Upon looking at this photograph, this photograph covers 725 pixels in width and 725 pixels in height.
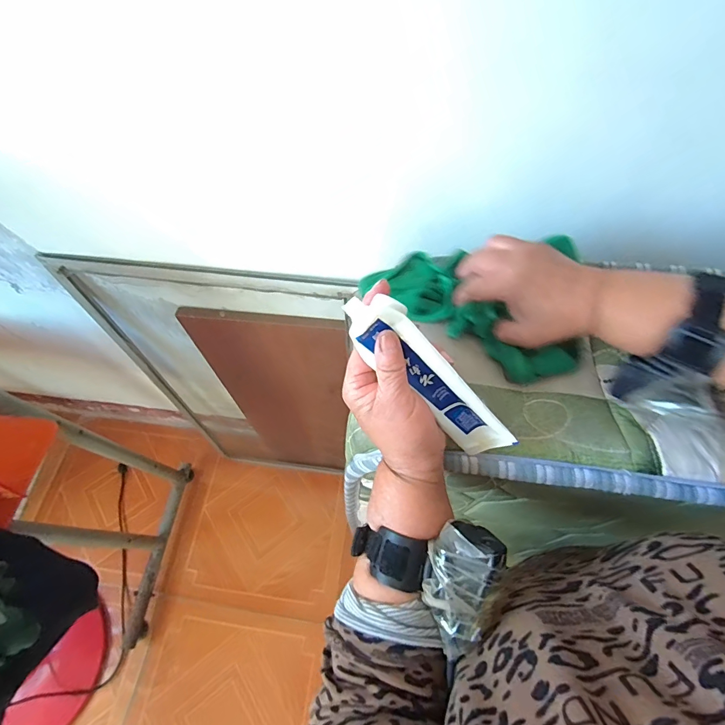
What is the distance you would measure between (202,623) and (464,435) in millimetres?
1131

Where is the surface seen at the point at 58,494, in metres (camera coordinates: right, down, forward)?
(-0.935, 0.407, 1.198)

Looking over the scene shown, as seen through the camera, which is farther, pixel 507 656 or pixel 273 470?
pixel 273 470

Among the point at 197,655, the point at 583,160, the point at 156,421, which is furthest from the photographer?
the point at 156,421

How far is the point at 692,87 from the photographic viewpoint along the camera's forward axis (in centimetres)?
57.7

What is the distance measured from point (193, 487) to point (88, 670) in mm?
497

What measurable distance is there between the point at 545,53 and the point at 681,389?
2.159ft

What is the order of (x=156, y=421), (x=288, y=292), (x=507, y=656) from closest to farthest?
1. (x=507, y=656)
2. (x=288, y=292)
3. (x=156, y=421)

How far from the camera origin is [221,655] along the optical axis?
1042mm

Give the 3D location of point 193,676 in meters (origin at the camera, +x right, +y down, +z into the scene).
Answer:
(-0.441, 0.818, 1.016)

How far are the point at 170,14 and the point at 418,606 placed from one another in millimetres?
841

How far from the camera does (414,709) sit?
0.812 ft

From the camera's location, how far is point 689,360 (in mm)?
272

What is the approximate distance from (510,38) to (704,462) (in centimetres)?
71.0

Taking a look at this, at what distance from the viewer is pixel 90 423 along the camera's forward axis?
4.430ft

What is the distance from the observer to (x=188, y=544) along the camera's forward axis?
1150mm

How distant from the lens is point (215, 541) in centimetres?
116.2

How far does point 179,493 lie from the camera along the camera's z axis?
1.210 metres

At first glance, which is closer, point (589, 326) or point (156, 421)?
point (589, 326)

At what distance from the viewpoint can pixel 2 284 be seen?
26.43 inches

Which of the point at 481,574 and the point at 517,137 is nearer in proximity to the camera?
the point at 481,574

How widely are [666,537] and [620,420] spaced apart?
0.090 meters

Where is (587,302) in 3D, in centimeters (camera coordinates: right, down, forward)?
(17.1, -4.6, 29.5)
